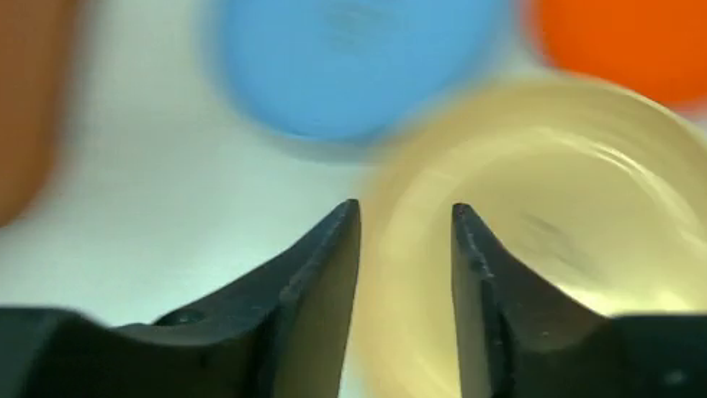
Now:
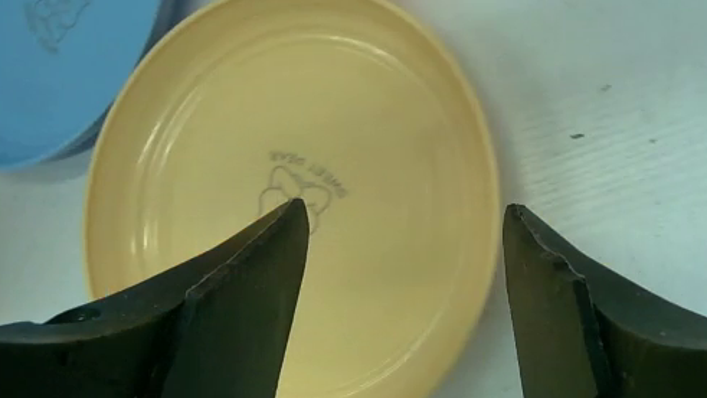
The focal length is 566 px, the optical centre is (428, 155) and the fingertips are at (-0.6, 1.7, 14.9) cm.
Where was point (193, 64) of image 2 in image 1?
[490, 119]
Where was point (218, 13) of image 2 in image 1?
[534, 89]
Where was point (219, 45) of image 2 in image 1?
[519, 113]
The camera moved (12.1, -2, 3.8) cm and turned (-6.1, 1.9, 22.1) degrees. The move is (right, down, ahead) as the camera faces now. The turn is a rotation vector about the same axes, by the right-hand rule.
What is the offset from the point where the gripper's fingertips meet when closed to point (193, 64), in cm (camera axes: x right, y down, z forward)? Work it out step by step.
In image 1: (490, 119)
Lens distortion: small
Without the rotation = (490, 119) rotated by (6.1, -1.9, -22.1) degrees = (442, 42)
Disparity in x = 442 - 193 = 249 px
Pixels from centre = 442 - 428 = 14 px
Depth = (focal length * move right - pixels from centre * move ahead) / disparity = (566 * 12.1 - 14 * 3.8) / 249 = (6848.6 - 53.2) / 249 = 6795.4 / 249 = 27.3 cm
Right of the camera = (x - centre x) * depth / focal length = (193 - 428) * 27.3 / 566 = -11.3 cm
Down from the camera = (y - centre y) * depth / focal length = (64 - 155) * 27.3 / 566 = -4.4 cm
Offset = (right, down, depth) - fingertips = (-11.3, -4.4, 27.3) - (-0.6, 1.7, 14.9) = (-10.7, -6.1, 12.4) cm
If I closed now, would that point be between the fingertips? no
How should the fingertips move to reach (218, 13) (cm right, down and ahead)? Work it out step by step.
In image 1: (534, 89)
Lens distortion: small
Without the rotation = (534, 89) rotated by (6.1, -1.9, -22.1) degrees = (473, -3)
Disparity in x = 473 - 218 = 255 px
Pixels from centre = 473 - 428 = 45 px
Depth = (focal length * move right - pixels from centre * move ahead) / disparity = (566 * 12.1 - 45 * 3.8) / 255 = (6848.6 - 171) / 255 = 6677.6 / 255 = 26.2 cm
Right of the camera = (x - centre x) * depth / focal length = (218 - 428) * 26.2 / 566 = -9.7 cm
Down from the camera = (y - centre y) * depth / focal length = (13 - 155) * 26.2 / 566 = -6.6 cm
Offset = (right, down, depth) - fingertips = (-9.7, -6.6, 26.2) - (-0.6, 1.7, 14.9) = (-9.1, -8.3, 11.3) cm
If I closed now, would that point be between the fingertips? no
